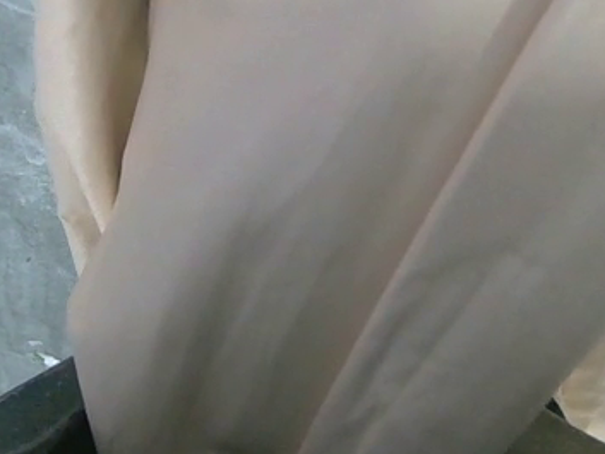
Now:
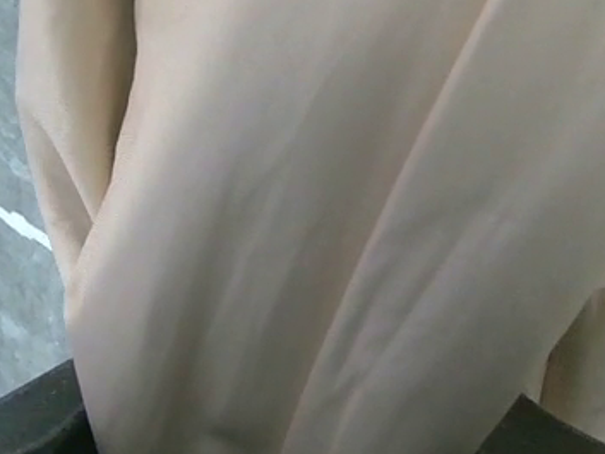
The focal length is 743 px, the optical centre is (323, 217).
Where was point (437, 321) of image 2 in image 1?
moved
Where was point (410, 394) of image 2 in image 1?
moved
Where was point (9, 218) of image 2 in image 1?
out of view
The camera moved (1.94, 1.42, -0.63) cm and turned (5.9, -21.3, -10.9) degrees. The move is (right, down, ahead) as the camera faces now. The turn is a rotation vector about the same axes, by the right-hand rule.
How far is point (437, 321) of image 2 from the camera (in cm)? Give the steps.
Match in image 1: it moved, so can't triangulate
Estimated depth ≈ 7.3 cm
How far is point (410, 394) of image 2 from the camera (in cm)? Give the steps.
Match in image 1: it moved, so can't triangulate
Estimated depth ≈ 7.6 cm
